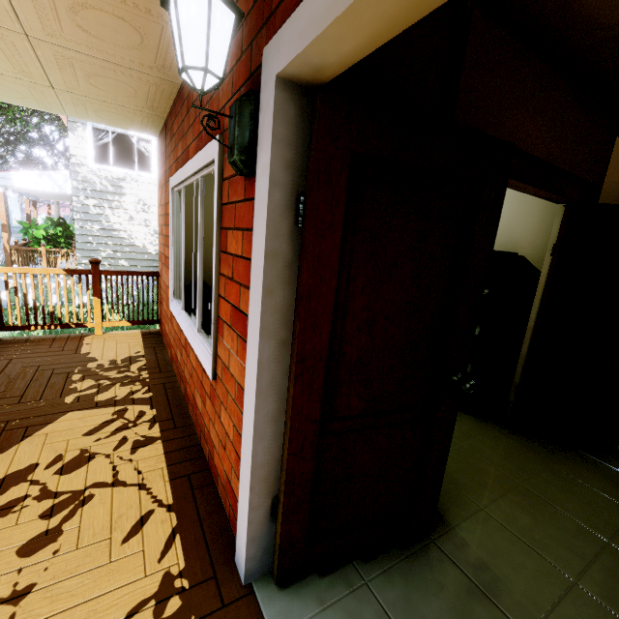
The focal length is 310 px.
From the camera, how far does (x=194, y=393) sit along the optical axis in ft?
8.36

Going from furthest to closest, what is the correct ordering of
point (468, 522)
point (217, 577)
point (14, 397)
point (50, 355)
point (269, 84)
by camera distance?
point (50, 355)
point (14, 397)
point (468, 522)
point (217, 577)
point (269, 84)

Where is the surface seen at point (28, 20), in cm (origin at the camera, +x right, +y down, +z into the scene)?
(-180, -185, 198)

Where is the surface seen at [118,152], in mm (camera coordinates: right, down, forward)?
(-8279, -6812, 13414)

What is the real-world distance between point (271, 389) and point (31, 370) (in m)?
3.42

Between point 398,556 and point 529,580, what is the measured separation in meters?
0.67

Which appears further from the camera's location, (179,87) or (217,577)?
(179,87)

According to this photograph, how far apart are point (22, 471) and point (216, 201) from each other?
6.93 ft

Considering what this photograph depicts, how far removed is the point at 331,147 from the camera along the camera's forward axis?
1076 millimetres

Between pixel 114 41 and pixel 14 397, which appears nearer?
pixel 114 41

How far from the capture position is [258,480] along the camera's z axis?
1354 millimetres

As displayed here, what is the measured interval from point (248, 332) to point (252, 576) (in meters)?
1.19

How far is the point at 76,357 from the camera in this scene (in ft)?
12.1

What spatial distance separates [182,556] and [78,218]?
12208 millimetres

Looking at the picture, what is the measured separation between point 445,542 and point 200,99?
2.51 m

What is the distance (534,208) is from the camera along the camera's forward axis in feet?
9.69

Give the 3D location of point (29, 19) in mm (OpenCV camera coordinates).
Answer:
(-1782, -1844, 1970)

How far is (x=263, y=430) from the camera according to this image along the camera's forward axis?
131 cm

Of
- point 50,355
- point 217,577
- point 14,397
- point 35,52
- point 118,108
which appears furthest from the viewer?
point 50,355

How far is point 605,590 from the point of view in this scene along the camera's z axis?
1.59m

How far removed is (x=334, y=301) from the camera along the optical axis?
1.22 metres

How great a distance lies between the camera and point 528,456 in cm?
262

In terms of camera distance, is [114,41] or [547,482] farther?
[547,482]
